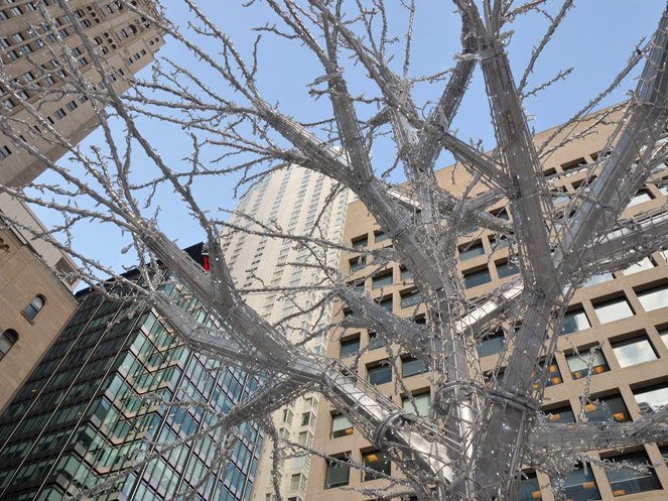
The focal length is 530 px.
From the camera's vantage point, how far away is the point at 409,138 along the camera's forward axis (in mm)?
5795

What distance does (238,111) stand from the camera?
176 inches

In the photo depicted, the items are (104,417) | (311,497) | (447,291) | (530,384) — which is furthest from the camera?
(104,417)

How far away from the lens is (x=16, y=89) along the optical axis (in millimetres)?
4420

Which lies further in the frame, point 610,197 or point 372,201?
point 372,201

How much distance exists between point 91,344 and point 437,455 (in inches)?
1972

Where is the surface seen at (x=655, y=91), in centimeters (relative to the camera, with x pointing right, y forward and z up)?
(229, 380, 114)

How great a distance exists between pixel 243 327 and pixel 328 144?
182 centimetres

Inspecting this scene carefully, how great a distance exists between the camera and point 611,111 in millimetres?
4387

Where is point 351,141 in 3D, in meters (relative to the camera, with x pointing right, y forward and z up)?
(0.14, 4.45, 0.91)

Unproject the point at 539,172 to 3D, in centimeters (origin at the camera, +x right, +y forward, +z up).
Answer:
(143, 372, 54)

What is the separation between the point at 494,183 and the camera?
411 centimetres

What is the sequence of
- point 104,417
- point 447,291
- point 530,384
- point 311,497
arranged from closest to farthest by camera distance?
1. point 530,384
2. point 447,291
3. point 311,497
4. point 104,417

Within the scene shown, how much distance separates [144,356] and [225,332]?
4357cm

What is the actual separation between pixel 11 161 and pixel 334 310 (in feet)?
71.9

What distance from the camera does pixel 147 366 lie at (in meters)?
44.6

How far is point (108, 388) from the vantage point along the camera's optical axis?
41180 mm

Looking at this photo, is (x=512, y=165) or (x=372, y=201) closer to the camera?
(x=512, y=165)

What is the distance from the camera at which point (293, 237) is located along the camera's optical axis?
4.58 meters

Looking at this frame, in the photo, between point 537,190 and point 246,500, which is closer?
point 537,190

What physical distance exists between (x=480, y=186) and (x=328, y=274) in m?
22.6

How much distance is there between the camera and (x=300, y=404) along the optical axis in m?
38.4

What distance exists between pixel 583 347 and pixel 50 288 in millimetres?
20223
